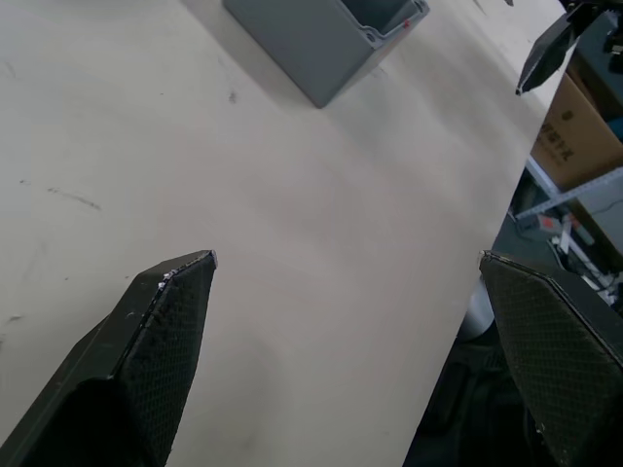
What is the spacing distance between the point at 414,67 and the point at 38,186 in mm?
240

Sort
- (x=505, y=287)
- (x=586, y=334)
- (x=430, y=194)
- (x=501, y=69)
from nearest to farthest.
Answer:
(x=586, y=334) < (x=505, y=287) < (x=430, y=194) < (x=501, y=69)

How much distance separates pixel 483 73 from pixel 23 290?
14.35 inches

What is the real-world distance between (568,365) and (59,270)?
124mm

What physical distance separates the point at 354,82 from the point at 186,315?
176 mm

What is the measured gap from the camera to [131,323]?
0.062 meters

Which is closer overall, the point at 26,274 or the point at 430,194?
the point at 26,274

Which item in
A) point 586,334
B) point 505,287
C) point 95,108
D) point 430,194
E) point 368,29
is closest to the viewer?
point 586,334

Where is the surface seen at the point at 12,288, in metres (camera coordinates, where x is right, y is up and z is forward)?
(-0.079, -0.015, 0.100)

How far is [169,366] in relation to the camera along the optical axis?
7.1 centimetres

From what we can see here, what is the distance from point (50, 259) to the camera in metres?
0.107

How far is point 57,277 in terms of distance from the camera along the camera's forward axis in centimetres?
10.6

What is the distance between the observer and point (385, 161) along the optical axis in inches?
8.19

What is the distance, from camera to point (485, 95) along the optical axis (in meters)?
0.321

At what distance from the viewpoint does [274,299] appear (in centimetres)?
13.8

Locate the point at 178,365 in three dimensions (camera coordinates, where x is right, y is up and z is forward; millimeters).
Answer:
(-26, -26, 75)

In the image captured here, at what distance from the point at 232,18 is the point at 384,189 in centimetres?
11.2

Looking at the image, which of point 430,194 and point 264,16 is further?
point 430,194

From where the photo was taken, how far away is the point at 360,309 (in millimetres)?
160

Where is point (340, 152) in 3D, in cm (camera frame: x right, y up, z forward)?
(1.3, 4.0, 19.0)

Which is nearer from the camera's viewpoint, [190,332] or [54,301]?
[190,332]

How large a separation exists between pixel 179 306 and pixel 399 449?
0.113m

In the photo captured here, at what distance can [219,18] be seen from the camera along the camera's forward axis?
0.592 ft
